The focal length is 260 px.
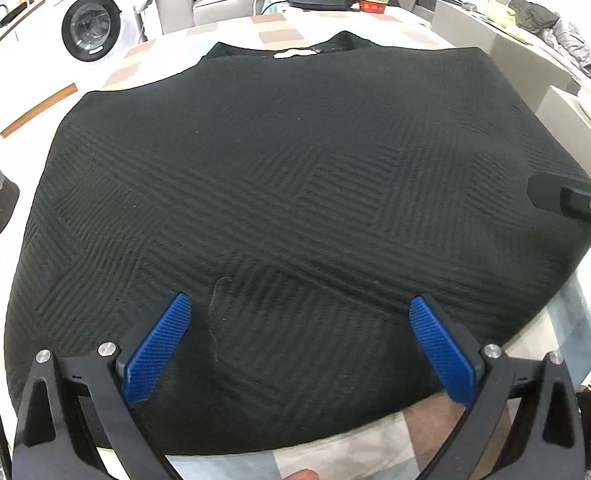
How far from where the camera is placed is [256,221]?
144mm

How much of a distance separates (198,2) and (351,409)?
171.9 centimetres

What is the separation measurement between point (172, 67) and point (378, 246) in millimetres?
363

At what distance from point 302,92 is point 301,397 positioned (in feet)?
0.778

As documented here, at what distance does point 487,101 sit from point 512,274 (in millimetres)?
213

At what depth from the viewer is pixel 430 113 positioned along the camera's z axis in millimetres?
203

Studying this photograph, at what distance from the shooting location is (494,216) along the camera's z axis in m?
0.144

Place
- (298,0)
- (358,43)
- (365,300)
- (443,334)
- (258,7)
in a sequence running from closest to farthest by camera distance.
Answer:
(443,334) < (365,300) < (358,43) < (298,0) < (258,7)

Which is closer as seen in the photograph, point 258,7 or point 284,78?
point 284,78

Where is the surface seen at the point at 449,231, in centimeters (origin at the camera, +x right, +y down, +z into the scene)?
(9.3, -0.3, 14.1)

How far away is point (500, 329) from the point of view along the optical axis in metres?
0.114

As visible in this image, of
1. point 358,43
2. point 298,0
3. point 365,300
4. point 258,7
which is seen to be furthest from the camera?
point 258,7

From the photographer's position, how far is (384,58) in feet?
0.817

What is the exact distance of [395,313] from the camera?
0.399 ft

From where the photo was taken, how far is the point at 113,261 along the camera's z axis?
0.429ft

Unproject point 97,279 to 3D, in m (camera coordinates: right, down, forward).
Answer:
(-0.118, 0.026, 0.125)

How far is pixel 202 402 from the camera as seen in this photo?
101mm

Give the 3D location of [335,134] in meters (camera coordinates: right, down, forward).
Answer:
(0.030, -0.078, 0.185)

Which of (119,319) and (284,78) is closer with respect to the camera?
(119,319)

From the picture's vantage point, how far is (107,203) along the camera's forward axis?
15.3cm

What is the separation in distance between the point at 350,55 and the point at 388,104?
3.98 inches

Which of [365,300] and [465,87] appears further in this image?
[465,87]

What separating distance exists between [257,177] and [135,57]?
0.428 m
